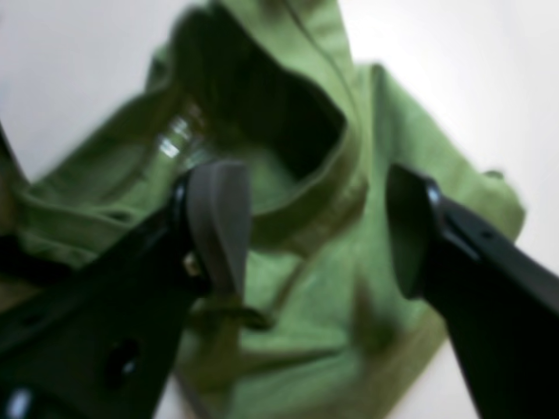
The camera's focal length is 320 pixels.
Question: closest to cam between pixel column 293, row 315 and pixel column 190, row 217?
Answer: pixel column 190, row 217

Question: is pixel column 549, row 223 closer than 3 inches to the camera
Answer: no

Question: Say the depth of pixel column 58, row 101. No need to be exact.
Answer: around 9 inches

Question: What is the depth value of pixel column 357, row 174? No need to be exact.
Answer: around 6 inches

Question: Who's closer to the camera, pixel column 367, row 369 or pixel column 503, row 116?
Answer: pixel column 367, row 369

